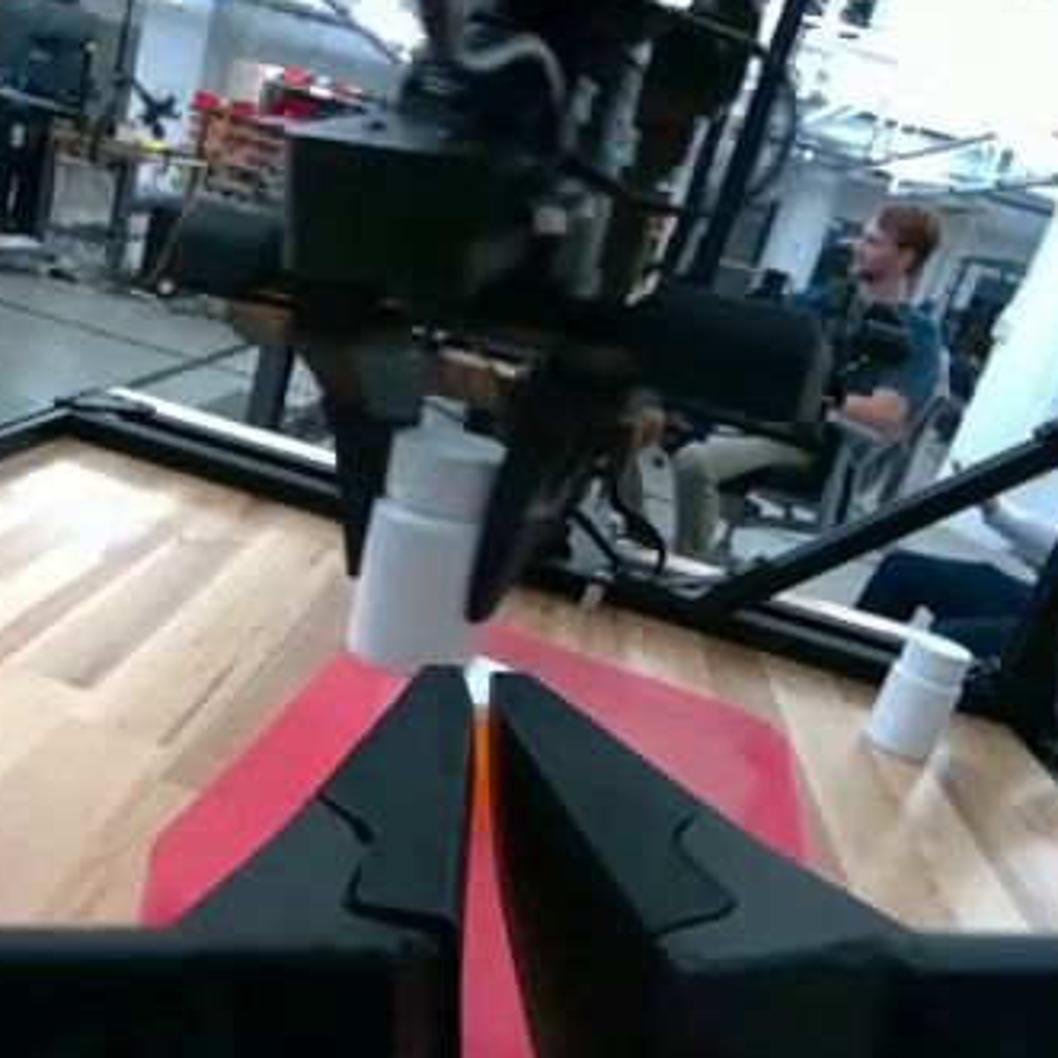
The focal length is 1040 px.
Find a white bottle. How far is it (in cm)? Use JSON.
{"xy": [410, 631], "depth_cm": 30.9}
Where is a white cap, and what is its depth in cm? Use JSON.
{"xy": [445, 458], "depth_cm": 29.2}
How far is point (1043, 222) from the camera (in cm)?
404.1
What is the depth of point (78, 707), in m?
0.45
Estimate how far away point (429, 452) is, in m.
0.29
